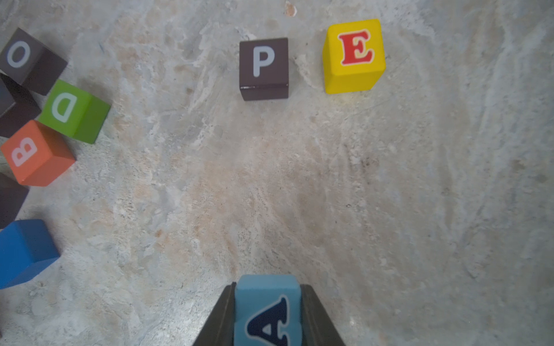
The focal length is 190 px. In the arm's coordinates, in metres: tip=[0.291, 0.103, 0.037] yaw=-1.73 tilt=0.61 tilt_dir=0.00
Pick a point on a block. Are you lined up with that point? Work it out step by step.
Block: pixel (269, 323)
Going straight down, the gripper lands at: (269, 294)
Gap right in the image ≈ 0.001 m
Gap up in the image ≈ -0.006 m
Image right, in the arm's axes = (cos(yaw), sin(yaw)) = (cos(-1.73), sin(-1.73)) = (-0.159, -0.987)
Image up, in the arm's axes = (-sin(yaw), cos(yaw)) = (0.987, -0.159)
Move = gap right × image right + gap up × image up = 0.001 × (-0.159, -0.987) + (-0.006) × (0.987, -0.159) = (-0.006, 0.000) m
New position = tip + move = (0.291, 0.103) + (-0.006, 0.000) = (0.285, 0.103) m
Length of the move = √((-0.006)² + 0.000²) = 0.006 m
Lined up (within 0.02 m)? 0.006 < 0.02, so yes
